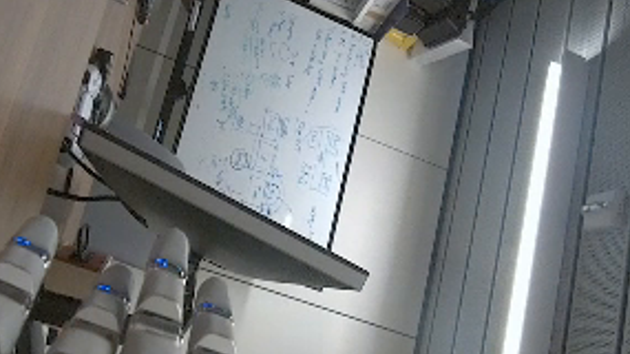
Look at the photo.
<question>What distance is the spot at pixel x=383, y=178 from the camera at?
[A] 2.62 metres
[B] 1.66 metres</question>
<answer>A</answer>
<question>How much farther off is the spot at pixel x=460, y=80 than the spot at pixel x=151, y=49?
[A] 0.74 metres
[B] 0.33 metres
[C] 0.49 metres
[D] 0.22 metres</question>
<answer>A</answer>
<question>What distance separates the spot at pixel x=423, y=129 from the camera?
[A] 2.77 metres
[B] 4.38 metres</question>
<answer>A</answer>
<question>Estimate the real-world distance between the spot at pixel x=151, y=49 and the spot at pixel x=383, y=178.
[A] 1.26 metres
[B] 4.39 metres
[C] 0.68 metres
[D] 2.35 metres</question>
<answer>A</answer>
